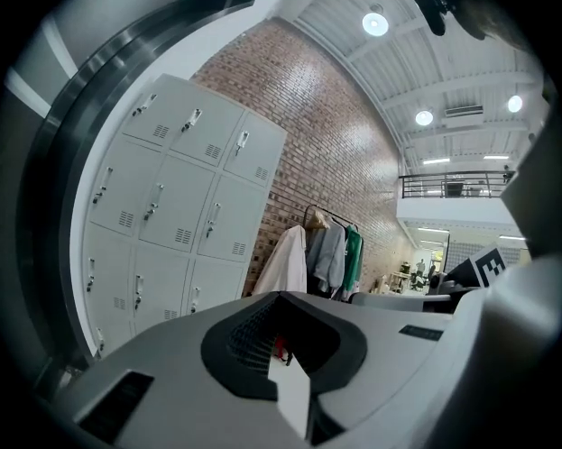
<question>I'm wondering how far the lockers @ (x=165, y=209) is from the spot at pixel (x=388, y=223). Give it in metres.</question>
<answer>4.49</answer>
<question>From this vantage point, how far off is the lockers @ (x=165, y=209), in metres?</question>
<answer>0.51</answer>
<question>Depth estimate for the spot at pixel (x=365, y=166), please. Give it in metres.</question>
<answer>2.30</answer>
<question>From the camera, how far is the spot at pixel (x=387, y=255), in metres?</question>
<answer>3.45</answer>
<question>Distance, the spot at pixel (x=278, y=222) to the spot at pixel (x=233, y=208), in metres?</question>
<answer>0.69</answer>
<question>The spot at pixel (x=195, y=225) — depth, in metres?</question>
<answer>0.59</answer>
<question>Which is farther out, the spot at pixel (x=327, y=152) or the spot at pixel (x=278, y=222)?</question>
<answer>spot at pixel (x=327, y=152)</answer>
